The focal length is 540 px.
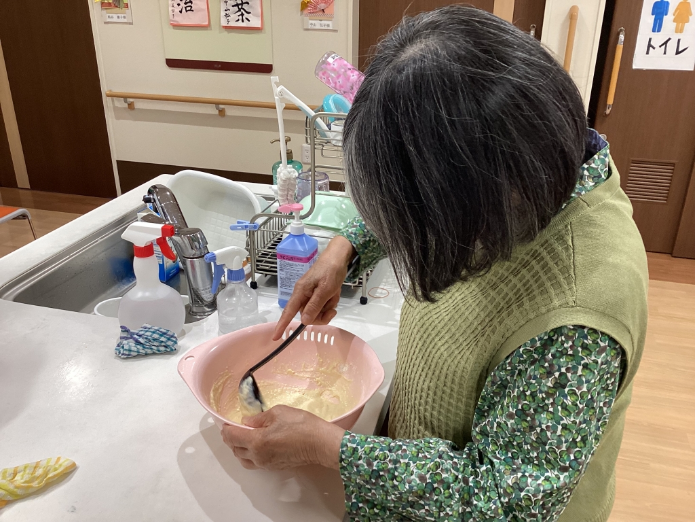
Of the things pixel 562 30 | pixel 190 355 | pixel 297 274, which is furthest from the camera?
pixel 562 30

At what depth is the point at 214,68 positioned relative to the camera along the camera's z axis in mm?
3496

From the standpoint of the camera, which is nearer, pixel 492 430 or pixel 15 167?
pixel 492 430

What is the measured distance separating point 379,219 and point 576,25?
290 centimetres

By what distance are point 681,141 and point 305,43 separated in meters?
2.29

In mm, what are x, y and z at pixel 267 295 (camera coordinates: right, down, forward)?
(-191, 82, 1277)

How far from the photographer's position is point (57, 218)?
12.4 ft

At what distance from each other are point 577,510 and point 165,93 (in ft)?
11.9

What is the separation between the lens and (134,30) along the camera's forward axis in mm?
3551

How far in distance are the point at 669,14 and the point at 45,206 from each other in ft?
13.9

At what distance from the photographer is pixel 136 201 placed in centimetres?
174

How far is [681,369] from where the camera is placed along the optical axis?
233cm

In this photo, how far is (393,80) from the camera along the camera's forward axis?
1.82 feet

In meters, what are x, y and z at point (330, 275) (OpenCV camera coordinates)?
(-0.03, 0.03, 0.98)

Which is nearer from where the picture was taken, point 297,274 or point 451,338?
point 451,338

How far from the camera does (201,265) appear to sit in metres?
1.20

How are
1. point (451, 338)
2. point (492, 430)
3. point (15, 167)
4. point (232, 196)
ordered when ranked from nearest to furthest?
1. point (492, 430)
2. point (451, 338)
3. point (232, 196)
4. point (15, 167)

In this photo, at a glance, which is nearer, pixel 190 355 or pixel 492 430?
pixel 492 430

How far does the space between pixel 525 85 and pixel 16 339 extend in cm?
105

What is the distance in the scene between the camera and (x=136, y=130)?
3.81 metres

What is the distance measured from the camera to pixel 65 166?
13.6ft

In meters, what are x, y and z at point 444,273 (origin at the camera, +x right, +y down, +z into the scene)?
(0.11, 0.01, 0.60)

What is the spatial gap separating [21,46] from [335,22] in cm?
237
